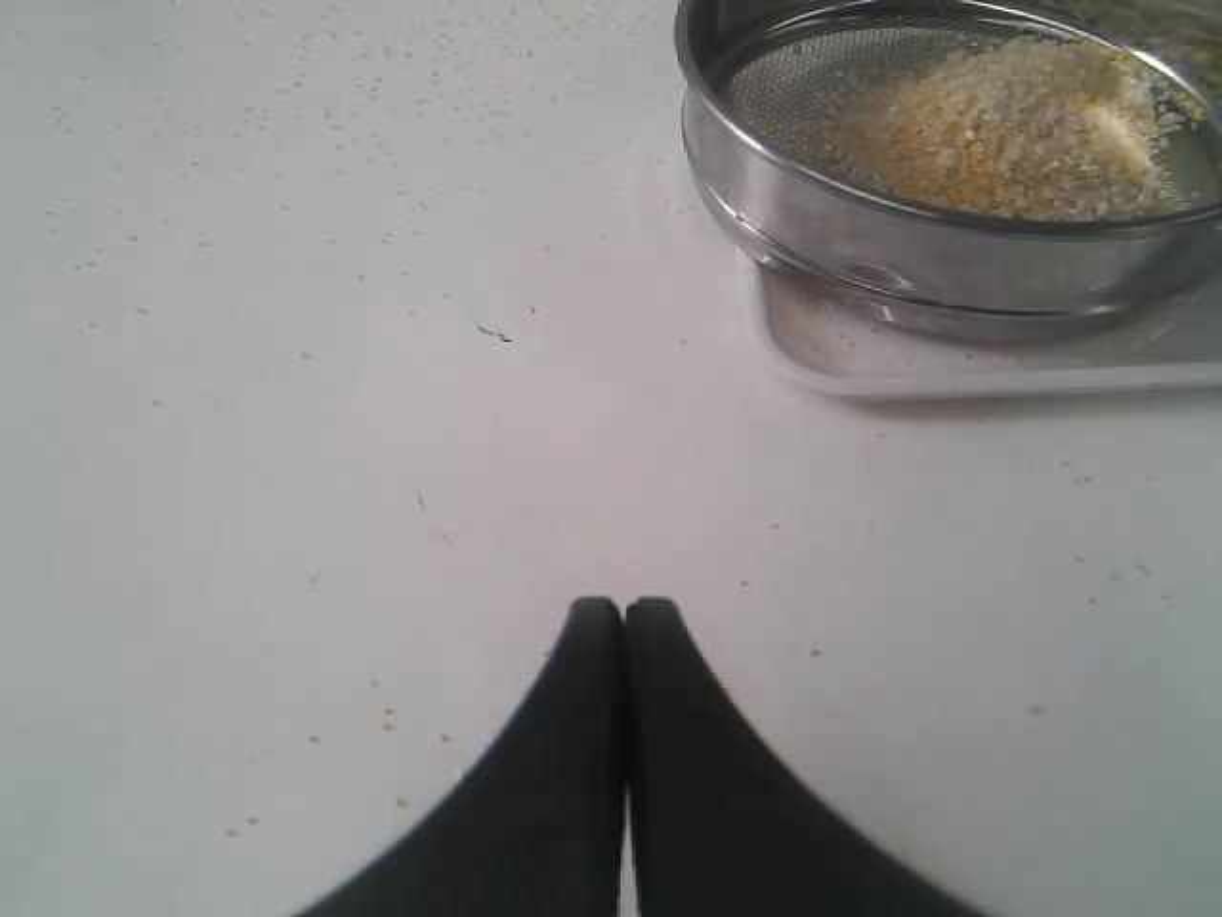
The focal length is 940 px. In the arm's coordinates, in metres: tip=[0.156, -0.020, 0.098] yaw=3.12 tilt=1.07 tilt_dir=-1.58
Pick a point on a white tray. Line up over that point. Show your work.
White tray: pixel (829, 348)
Where the gripper would land: (622, 899)
Gap right in the image ≈ 0.068 m
Gap up in the image ≈ 0.164 m
Image right, in the arm's axes = (cos(yaw), sin(yaw)) = (cos(3.12), sin(3.12)) = (-1.000, 0.022)
Image up, in the arm's axes = (-sin(yaw), cos(yaw)) = (-0.022, -1.000)
Move = gap right × image right + gap up × image up = 0.068 × (-1.000, 0.022) + 0.164 × (-0.022, -1.000) = (-0.072, -0.163) m
Target = tip + move = (0.156, -0.020) + (-0.072, -0.163) = (0.084, -0.183) m
Length of the move = √((-0.072)² + (-0.163)²) = 0.178 m
Lined up to begin with (within 0.02 m)? 0.178 ≥ 0.02, so no
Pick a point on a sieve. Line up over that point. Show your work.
Sieve: pixel (774, 67)
Where the gripper would land: (622, 899)
Gap right in the image ≈ 0.064 m
Gap up in the image ≈ 0.305 m
Image right, in the arm's axes = (cos(yaw), sin(yaw)) = (cos(3.12), sin(3.12)) = (-1.000, 0.022)
Image up, in the arm's axes = (-sin(yaw), cos(yaw)) = (-0.022, -1.000)
Move = gap right × image right + gap up × image up = 0.064 × (-1.000, 0.022) + 0.305 × (-0.022, -1.000) = (-0.071, -0.304) m
Target = tip + move = (0.156, -0.020) + (-0.071, -0.304) = (0.085, -0.324) m
Length of the move = √((-0.071)² + (-0.304)²) = 0.312 m
Lined up to begin with (within 0.02 m)? 0.312 ≥ 0.02, so no
